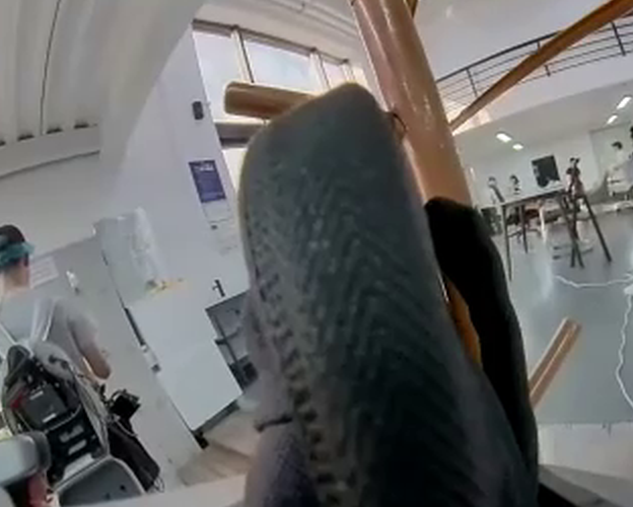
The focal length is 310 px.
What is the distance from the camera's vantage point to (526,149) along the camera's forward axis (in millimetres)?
4473

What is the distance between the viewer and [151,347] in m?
2.202

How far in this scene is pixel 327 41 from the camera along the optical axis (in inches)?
209.86

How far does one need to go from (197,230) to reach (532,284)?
3.107 meters

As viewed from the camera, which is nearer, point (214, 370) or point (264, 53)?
point (214, 370)

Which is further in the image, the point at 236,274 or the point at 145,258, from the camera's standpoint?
the point at 236,274

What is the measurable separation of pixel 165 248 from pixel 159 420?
1445 mm

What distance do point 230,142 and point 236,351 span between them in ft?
8.148

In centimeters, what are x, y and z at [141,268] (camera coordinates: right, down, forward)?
(-140.9, 7.6, 249.6)

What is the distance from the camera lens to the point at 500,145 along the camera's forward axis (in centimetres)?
482.9

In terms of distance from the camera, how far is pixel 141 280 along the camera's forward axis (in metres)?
2.445

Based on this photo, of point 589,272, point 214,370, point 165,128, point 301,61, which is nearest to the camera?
point 589,272

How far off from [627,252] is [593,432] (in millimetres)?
2187

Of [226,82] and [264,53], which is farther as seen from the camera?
[264,53]

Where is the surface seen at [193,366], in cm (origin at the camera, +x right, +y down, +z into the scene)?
(-98.6, 81.9, 234.0)

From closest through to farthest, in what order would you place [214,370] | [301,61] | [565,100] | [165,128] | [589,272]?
1. [589,272]
2. [214,370]
3. [165,128]
4. [565,100]
5. [301,61]

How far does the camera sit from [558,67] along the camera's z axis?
12.504 feet

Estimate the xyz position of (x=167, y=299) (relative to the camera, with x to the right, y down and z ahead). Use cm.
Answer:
(-115.7, 31.0, 240.5)

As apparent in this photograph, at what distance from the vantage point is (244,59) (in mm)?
4345

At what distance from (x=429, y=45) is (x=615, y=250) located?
5.542 meters

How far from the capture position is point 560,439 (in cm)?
67.4

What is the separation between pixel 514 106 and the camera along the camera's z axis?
4523 mm

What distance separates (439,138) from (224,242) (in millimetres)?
3287
